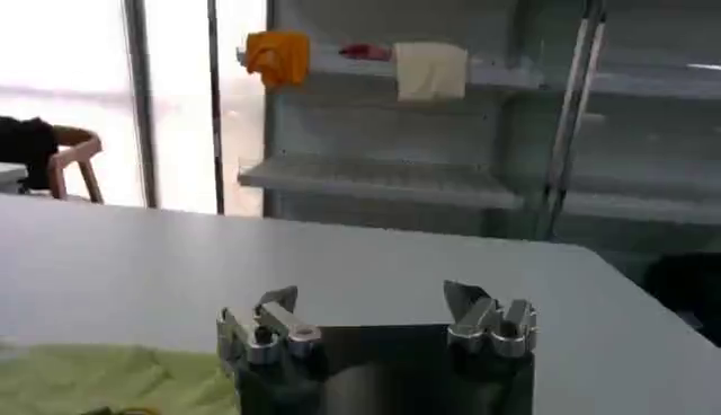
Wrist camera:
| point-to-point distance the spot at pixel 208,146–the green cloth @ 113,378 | 5.5 feet |
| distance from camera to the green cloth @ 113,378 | 0.9 feet |
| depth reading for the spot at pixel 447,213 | 5.0 feet |
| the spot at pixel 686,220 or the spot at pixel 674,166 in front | The spot at pixel 686,220 |
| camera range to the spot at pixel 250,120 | 5.6 feet |
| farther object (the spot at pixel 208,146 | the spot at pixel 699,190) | The spot at pixel 208,146 |
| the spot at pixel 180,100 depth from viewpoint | 5.7 feet |
